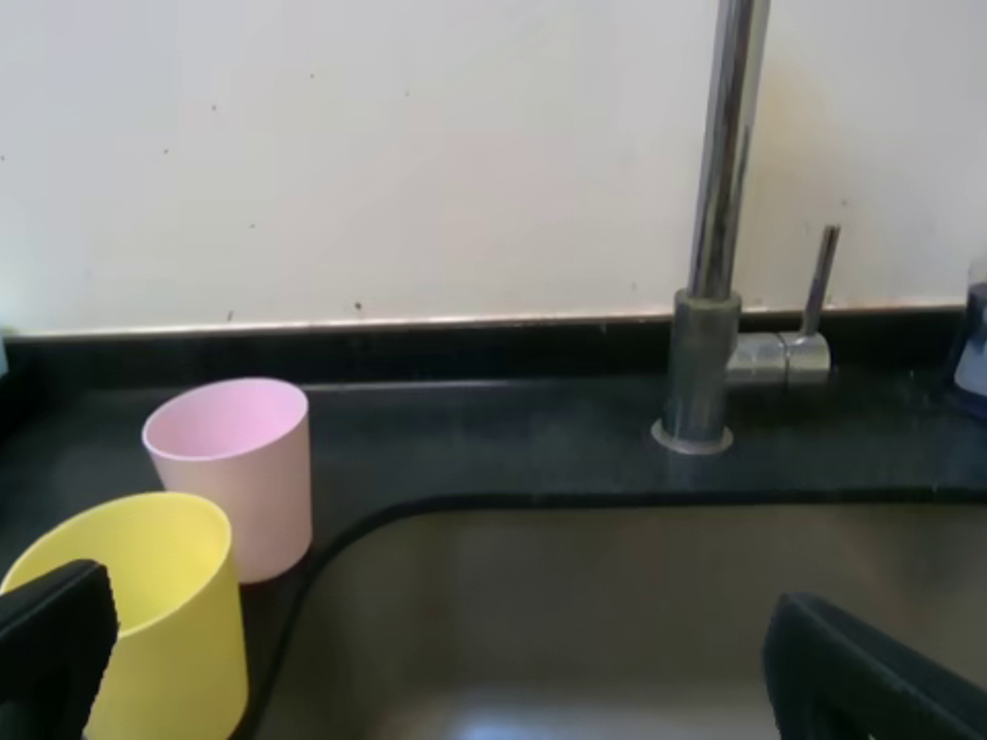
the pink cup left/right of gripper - Left.
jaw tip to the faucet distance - 0.321 meters.
